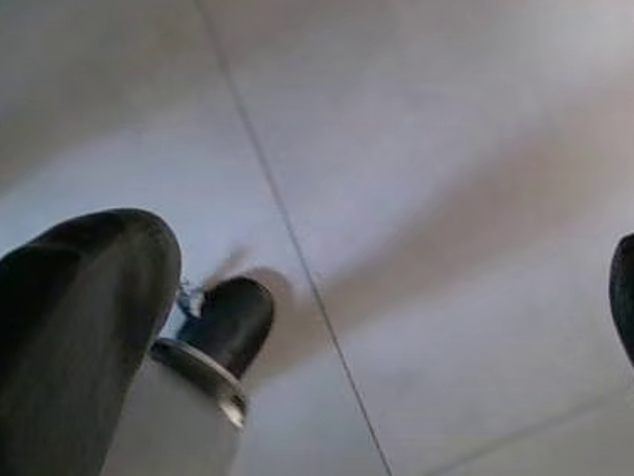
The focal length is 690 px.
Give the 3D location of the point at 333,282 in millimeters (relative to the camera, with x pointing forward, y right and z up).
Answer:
(677, 16, -43)

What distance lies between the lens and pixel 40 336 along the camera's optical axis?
67 mm

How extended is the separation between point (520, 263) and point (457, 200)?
0.09m

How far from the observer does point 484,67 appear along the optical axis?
664mm

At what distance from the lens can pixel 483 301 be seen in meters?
0.68

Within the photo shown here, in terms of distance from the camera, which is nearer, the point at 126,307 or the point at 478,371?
the point at 126,307

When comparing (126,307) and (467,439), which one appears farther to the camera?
(467,439)

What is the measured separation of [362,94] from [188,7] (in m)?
0.18

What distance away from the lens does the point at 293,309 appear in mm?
680

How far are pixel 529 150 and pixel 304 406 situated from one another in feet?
1.10

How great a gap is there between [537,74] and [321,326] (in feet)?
1.07

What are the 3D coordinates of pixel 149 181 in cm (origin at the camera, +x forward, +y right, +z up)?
(66.6, -16.1, 5.4)

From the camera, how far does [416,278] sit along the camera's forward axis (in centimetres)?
67.9

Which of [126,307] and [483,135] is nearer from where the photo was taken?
[126,307]

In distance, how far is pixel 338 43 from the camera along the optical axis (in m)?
0.66

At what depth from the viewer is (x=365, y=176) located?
2.192ft

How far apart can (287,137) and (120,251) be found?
585mm

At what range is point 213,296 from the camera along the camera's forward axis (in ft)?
2.15

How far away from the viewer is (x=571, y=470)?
701 mm

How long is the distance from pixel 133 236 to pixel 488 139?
2.030 ft

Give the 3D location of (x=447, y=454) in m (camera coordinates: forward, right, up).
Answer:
(0.696, 0.130, -0.215)
